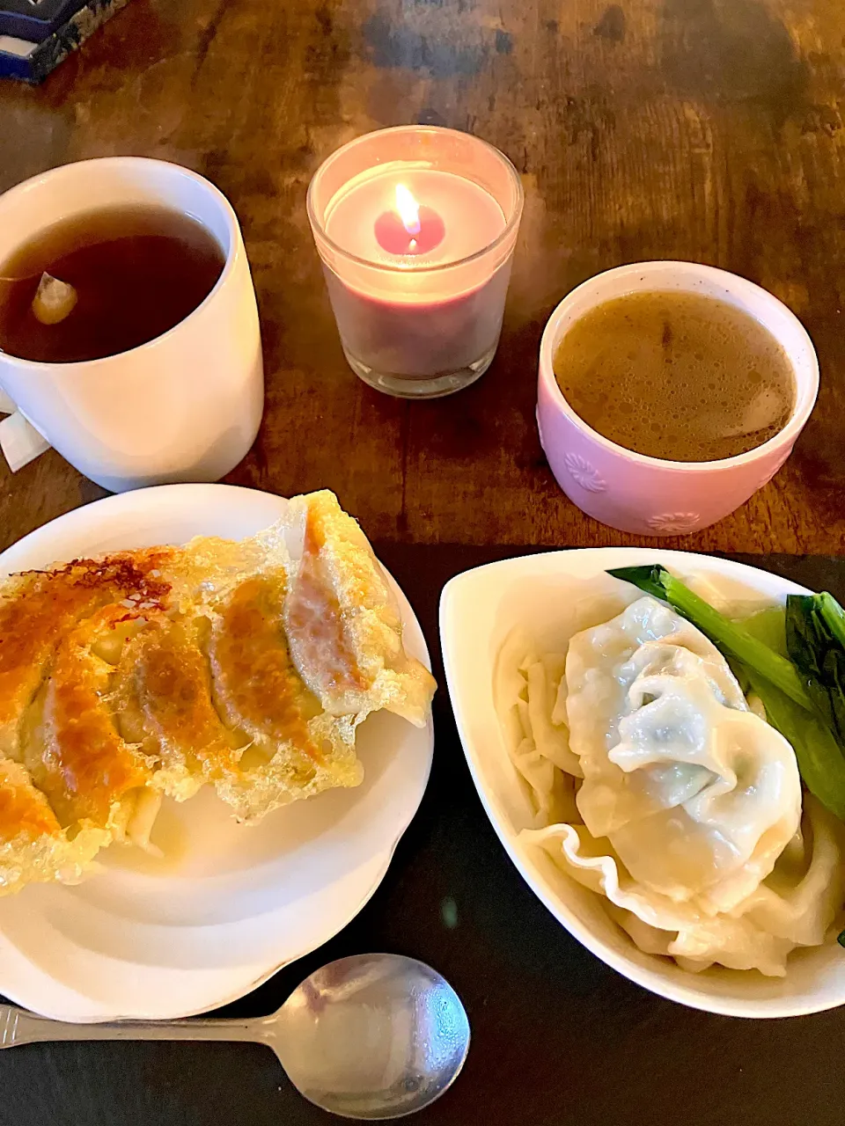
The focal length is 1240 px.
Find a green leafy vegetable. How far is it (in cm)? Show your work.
Location: (718, 627)
Edges: (623, 566), (810, 699)
Span in the image = √((810 - 623)² + (699 - 566)²) = 229 px
Real span ≈ 6.0 cm
Distance from the camera = focal length · real span / span in the image = 1240 · 6.0 / 229 = 32.5 cm
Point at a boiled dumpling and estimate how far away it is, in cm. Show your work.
Location: (677, 759)
Edges: (610, 622), (743, 899)
Span in the image = √((743 - 610)² + (899 - 622)²) = 307 px
Real span ≈ 7.8 cm
Distance from the camera = focal length · real span / span in the image = 1240 · 7.8 / 307 = 31.5 cm
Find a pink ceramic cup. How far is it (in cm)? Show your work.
Location: (657, 478)
Edges: (603, 522), (745, 281)
Span in the image = √((745 - 603)² + (522 - 281)²) = 280 px
Real span ≈ 8.4 cm
Distance from the camera = focal length · real span / span in the image = 1240 · 8.4 / 280 = 37.2 cm
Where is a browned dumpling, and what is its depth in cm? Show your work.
Location: (272, 704)
Edges: (238, 584), (298, 796)
Span in the image = √((298 - 238)² + (796 - 584)²) = 220 px
Real span ≈ 6.0 cm
Distance from the camera = focal length · real span / span in the image = 1240 · 6.0 / 220 = 33.8 cm
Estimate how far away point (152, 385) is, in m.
0.363
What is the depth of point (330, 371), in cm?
44.7
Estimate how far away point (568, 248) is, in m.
0.476
